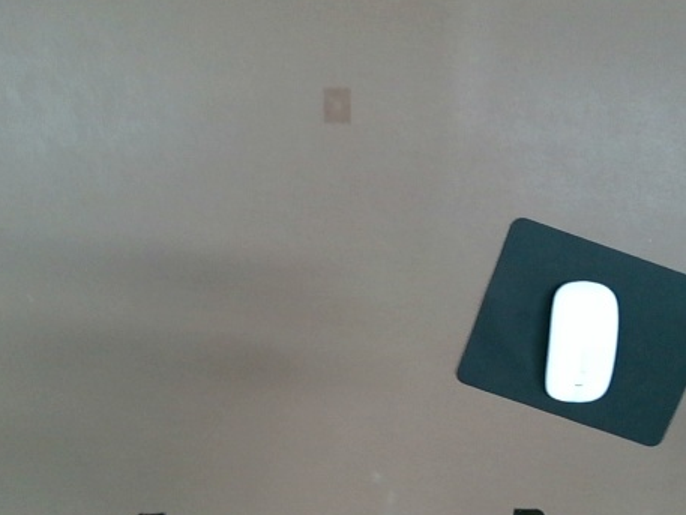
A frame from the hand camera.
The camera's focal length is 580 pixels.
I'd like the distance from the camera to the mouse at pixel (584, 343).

49.3 cm, roughly.

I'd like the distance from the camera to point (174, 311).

56.0 cm, roughly.

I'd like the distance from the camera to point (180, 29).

53.4 cm, roughly.

